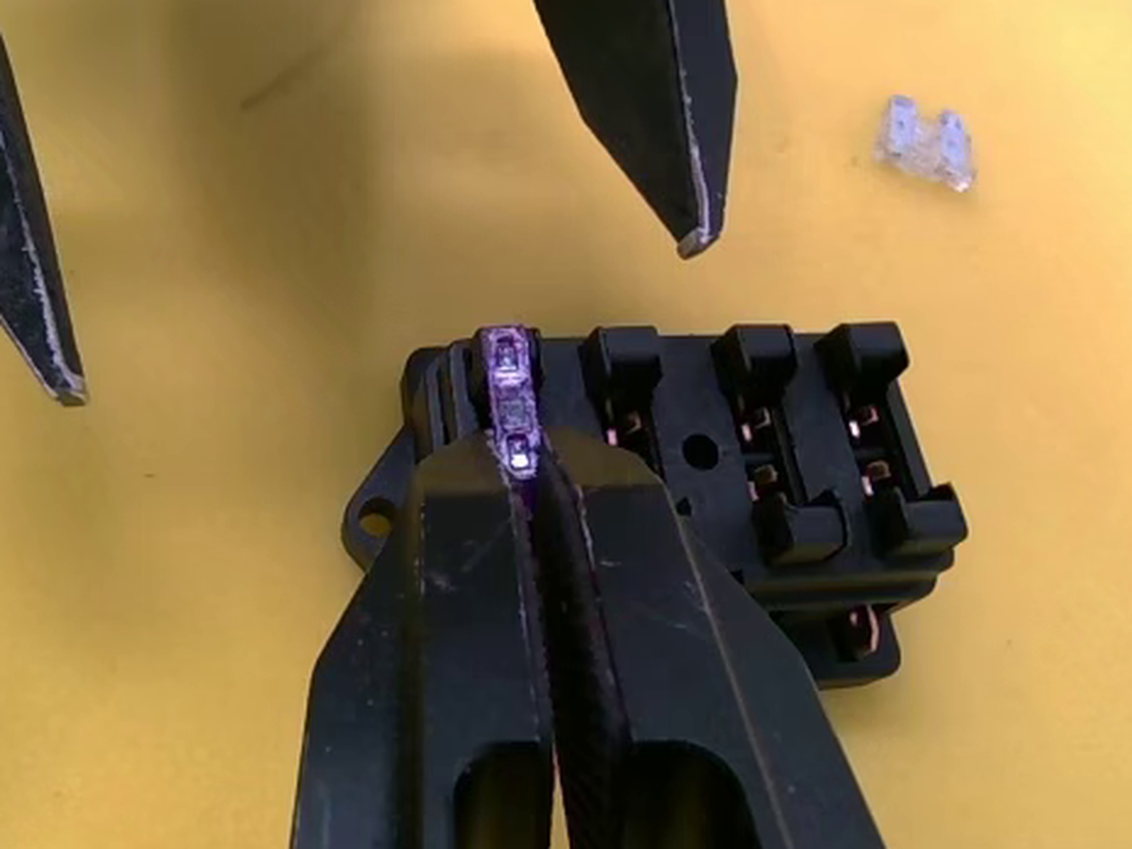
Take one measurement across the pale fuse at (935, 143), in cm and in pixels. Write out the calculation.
True size ≈ 1.9 cm
Endpoints: (882, 125), (971, 156)
Size in pixels = sqrt((971 - 882)^2 + (156 - 125)^2) = 94 px
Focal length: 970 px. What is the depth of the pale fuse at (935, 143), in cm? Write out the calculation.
Distance = focal length * true size / size in pixels = 970 * 1.9 / 94 = 19.6 cm
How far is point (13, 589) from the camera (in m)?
0.12
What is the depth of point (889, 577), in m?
0.12
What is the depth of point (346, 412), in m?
0.14
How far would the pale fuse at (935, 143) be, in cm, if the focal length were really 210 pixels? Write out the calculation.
Distance = focal length * true size / size in pixels = 210 * 1.9 / 94 = 4.2 cm
